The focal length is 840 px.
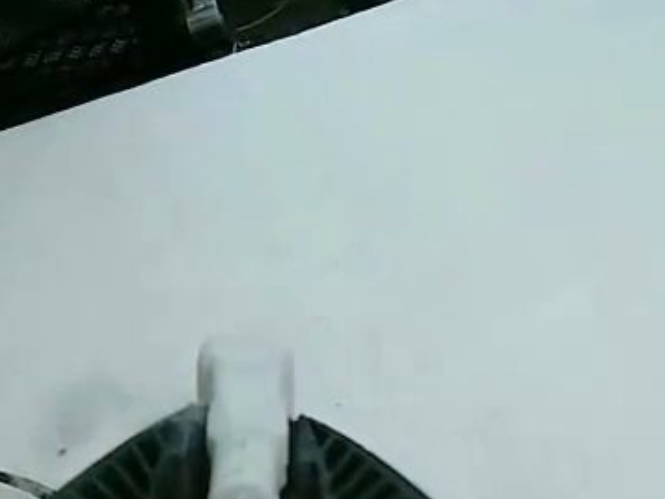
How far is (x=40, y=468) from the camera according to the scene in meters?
0.28

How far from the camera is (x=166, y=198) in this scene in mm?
360

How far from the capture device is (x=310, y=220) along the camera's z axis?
33.7 cm

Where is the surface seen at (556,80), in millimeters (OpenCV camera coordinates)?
(94, -70, 368)

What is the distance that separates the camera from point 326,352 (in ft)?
0.96

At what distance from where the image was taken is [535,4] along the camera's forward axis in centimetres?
40.6

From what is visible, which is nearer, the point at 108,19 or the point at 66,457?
the point at 66,457

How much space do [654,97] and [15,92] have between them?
0.54 m

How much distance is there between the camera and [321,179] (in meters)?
0.35

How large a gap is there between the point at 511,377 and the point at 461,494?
0.147 feet

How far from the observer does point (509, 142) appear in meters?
0.35

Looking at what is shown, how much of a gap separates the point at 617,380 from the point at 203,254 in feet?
0.53

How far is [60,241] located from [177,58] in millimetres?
401

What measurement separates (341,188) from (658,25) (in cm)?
15.8

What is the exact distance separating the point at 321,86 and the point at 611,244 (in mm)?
155

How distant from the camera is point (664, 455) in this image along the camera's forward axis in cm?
24.9

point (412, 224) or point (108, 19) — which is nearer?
point (412, 224)

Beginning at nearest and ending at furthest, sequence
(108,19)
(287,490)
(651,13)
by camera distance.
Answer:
(287,490) → (651,13) → (108,19)

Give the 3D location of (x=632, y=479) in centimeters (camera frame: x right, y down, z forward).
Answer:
(8.7, 6.7, 24.5)

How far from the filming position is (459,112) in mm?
365

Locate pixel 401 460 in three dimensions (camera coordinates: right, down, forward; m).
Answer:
(0.022, 0.066, 0.260)

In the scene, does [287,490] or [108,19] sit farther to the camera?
[108,19]

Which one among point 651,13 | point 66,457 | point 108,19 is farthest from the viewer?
point 108,19
